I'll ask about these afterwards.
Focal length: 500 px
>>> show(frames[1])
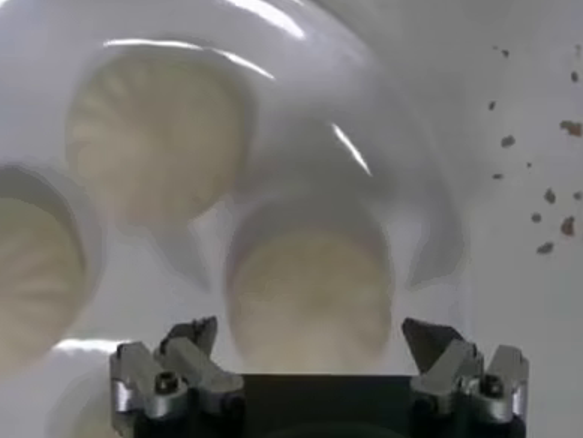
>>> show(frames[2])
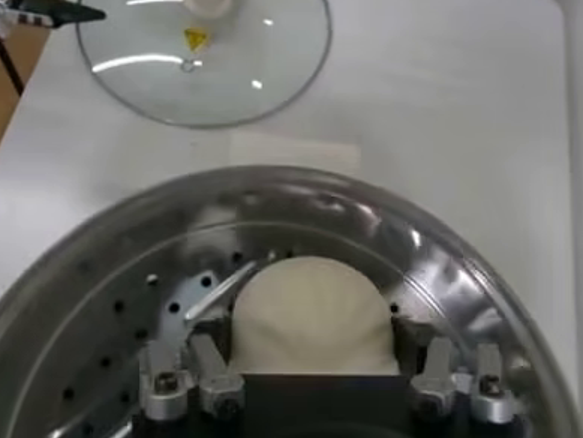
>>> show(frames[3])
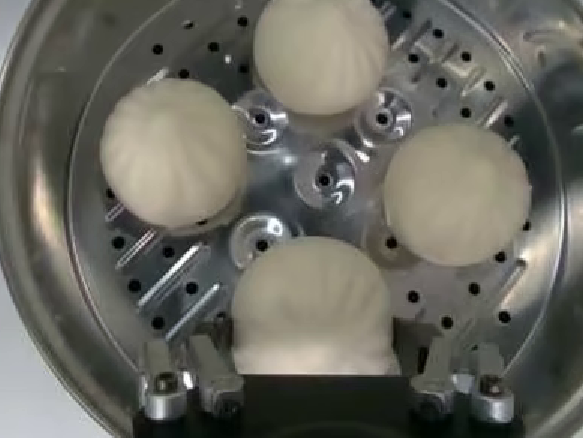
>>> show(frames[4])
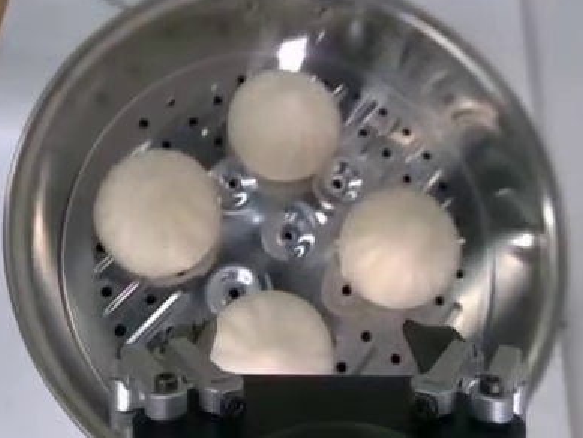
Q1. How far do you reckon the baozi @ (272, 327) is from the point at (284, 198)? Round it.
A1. 9 centimetres.

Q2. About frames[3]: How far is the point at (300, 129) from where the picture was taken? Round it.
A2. 29 centimetres.

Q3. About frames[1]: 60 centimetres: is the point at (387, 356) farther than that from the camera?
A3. No.

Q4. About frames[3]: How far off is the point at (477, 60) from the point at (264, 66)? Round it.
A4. 13 centimetres.

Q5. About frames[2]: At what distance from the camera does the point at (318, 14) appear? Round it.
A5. 57 centimetres.

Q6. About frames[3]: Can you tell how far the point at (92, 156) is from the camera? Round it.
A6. 27 centimetres.

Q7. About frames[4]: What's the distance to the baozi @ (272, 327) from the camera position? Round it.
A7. 29 centimetres.

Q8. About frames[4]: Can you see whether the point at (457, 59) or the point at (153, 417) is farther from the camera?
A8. The point at (457, 59).

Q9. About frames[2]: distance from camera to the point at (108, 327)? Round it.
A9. 29 centimetres.

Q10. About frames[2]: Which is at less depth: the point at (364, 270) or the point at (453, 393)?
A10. The point at (453, 393).

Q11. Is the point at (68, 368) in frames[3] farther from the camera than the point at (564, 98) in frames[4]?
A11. No.

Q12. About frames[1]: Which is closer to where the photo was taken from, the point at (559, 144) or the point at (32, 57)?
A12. The point at (32, 57).

